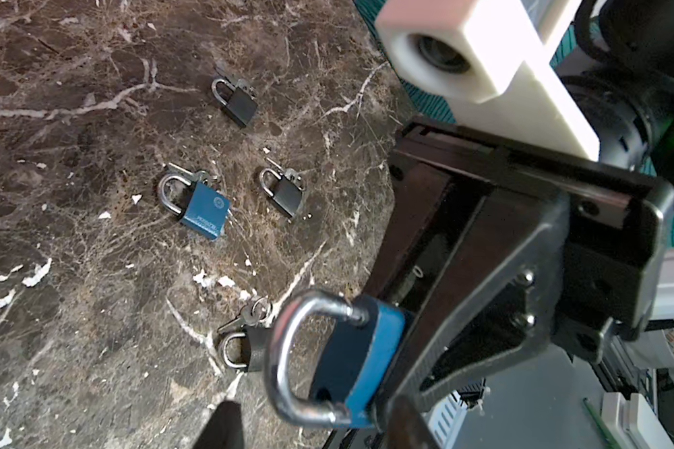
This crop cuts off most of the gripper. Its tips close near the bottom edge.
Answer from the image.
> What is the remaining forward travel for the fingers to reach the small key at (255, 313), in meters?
0.237 m
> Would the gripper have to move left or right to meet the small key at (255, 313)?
left
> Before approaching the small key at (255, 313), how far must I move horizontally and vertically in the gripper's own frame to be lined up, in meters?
0.042 m to the left and 0.199 m down
